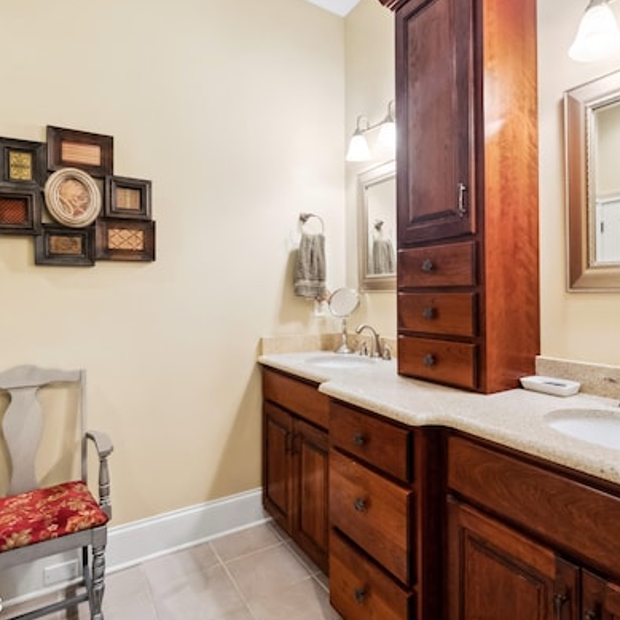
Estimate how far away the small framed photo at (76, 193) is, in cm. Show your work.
Edges: (72, 167), (72, 228)
True size ≈ 26.1 cm
Size in the image = 228 − 167 = 61 px
Focal length ≈ 420 px
Distance from the camera = focal length × true size / size in the image = 420 × 26.1 / 61 = 179.7 cm
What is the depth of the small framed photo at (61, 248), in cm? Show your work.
Edges: (34, 245), (95, 245)
True size ≈ 26.4 cm
Size in the image = 95 − 34 = 61 px
Distance from the camera = focal length × true size / size in the image = 420 × 26.4 / 61 = 181.8 cm
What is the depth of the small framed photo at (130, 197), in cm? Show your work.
Edges: (103, 197), (151, 197)
True size ≈ 22.7 cm
Size in the image = 151 − 103 = 48 px
Distance from the camera = focal length × true size / size in the image = 420 × 22.7 / 48 = 198.6 cm
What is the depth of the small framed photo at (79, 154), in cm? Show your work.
Edges: (46, 147), (113, 156)
True size ≈ 30.3 cm
Size in the image = √((113 − 46)² + (156 − 147)²) = 68 px
Distance from the camera = focal length × true size / size in the image = 420 × 30.3 / 68 = 187.1 cm
